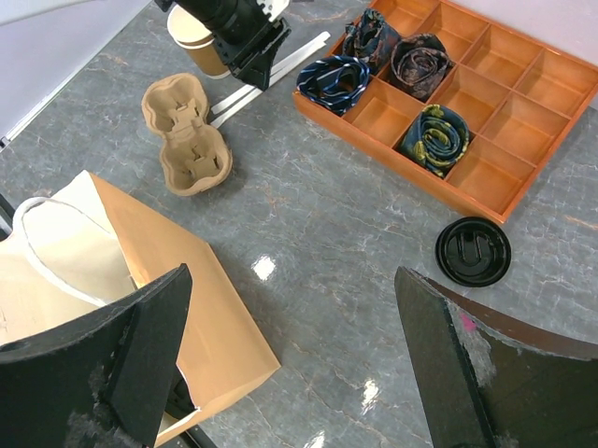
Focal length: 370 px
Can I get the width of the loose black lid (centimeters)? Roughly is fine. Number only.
9
